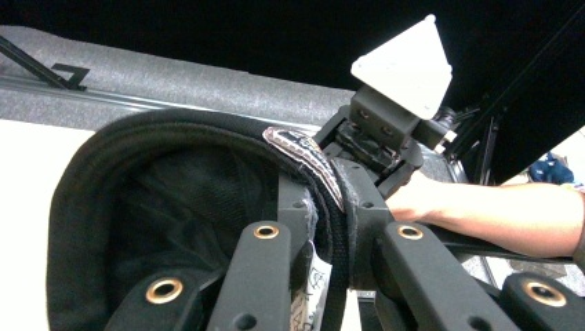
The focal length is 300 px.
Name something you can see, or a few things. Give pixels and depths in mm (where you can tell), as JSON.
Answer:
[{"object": "band", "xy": [331, 228]}, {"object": "sewn label", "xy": [304, 148], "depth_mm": 94}]

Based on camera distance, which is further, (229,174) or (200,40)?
(200,40)

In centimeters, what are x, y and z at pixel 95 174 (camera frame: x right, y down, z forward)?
(-8.5, 0.4, 12.8)

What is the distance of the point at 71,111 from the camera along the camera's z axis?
3.765 feet

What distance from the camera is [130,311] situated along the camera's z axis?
52 millimetres

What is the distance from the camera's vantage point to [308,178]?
0.09 meters

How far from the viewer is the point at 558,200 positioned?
13.19 inches

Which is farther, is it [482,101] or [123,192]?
[482,101]

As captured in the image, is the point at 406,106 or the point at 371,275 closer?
the point at 371,275

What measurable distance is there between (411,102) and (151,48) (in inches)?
51.68

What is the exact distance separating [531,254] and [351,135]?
0.30m

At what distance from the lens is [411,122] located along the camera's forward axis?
0.19 m

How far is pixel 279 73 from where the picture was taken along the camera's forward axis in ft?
4.17

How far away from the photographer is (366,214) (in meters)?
0.08

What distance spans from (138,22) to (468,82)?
1323 millimetres

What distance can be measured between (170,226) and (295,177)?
0.10 meters

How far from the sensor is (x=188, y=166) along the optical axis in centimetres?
14.4

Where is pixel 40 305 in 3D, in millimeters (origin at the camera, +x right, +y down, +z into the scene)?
(-209, 116, 247)
